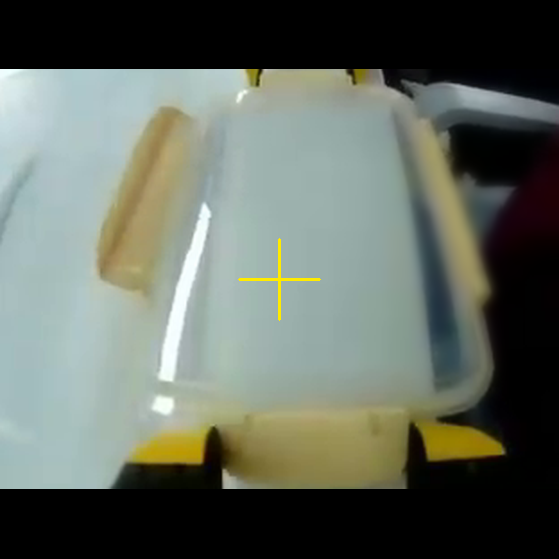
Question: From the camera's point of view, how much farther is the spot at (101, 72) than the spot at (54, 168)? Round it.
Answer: 6 centimeters

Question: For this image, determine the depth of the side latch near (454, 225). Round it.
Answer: 15 centimeters

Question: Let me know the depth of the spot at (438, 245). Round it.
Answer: 15 centimeters

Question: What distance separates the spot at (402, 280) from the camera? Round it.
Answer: 14 centimeters

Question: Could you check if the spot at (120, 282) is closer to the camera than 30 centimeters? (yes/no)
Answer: Yes

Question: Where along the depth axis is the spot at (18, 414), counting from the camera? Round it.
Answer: 15 centimeters

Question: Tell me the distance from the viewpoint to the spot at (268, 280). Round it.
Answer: 15 centimeters

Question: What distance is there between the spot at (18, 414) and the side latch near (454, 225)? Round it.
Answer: 23 centimeters

